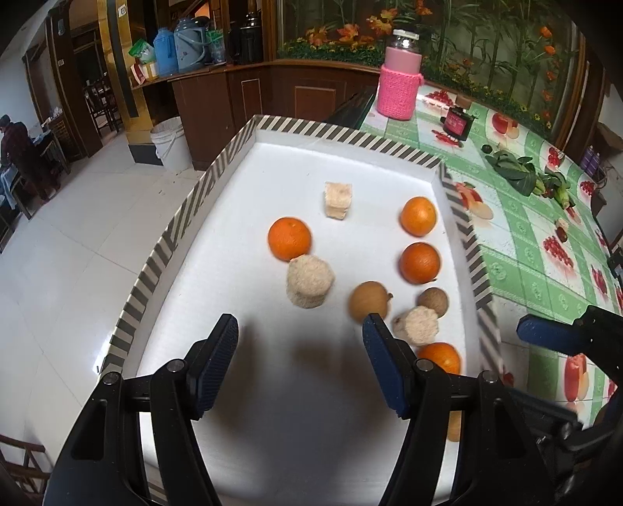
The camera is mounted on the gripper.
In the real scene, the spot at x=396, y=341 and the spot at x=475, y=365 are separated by 0.095 metres, point to point.
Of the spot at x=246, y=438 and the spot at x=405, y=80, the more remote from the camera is the spot at x=405, y=80.
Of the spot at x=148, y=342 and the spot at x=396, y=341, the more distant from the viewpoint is the spot at x=148, y=342.
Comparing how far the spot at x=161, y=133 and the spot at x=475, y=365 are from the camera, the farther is the spot at x=161, y=133.
